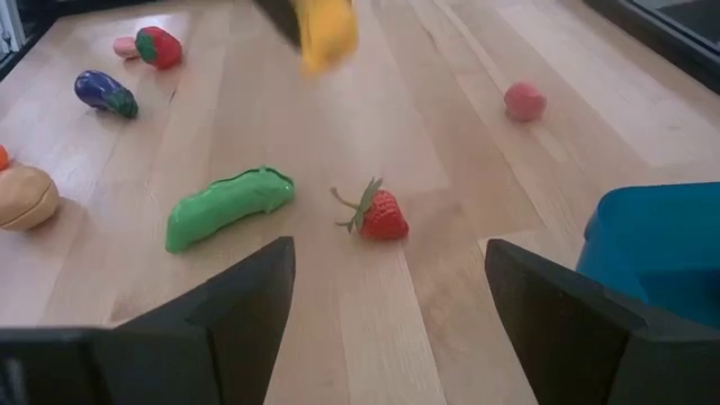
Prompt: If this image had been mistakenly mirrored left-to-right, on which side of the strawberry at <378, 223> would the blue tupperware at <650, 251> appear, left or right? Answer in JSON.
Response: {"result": "left"}

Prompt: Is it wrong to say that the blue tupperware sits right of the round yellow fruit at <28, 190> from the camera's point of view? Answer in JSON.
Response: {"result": "no"}

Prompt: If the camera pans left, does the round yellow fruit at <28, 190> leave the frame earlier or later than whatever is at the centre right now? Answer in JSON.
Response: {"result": "later"}

